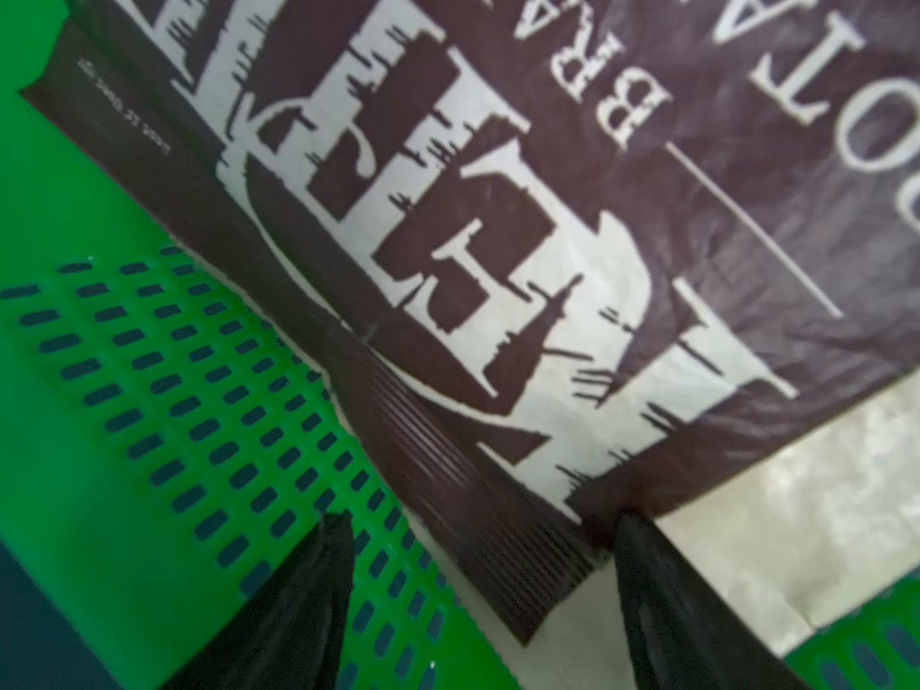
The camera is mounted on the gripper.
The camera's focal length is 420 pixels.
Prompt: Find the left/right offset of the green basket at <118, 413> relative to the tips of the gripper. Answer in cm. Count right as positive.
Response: -7.7

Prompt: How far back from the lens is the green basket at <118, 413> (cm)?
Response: 8.8

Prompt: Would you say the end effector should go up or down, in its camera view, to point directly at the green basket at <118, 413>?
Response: up

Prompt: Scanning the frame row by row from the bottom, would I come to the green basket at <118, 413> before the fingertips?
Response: no

